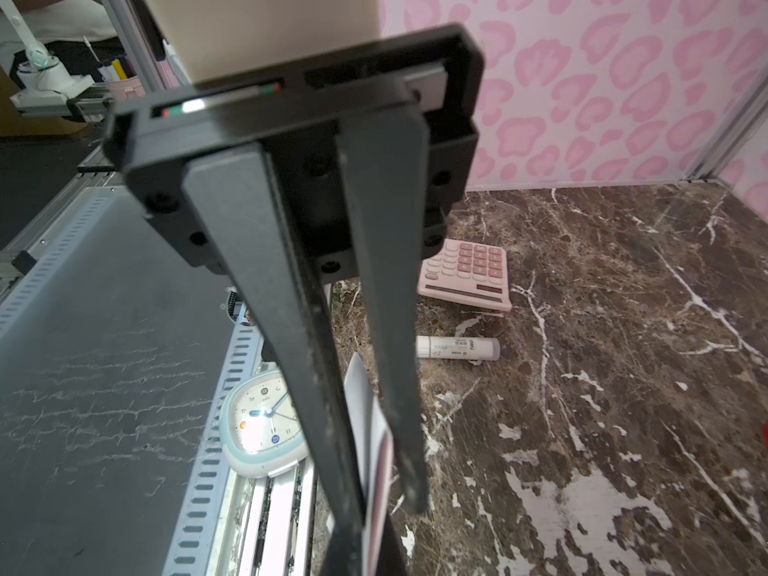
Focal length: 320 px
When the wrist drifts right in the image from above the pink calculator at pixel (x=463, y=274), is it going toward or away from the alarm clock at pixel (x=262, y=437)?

away from

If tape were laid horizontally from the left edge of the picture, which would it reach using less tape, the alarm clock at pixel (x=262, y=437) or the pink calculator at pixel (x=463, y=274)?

the alarm clock

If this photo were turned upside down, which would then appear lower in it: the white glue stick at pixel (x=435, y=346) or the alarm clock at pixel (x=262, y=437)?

the white glue stick

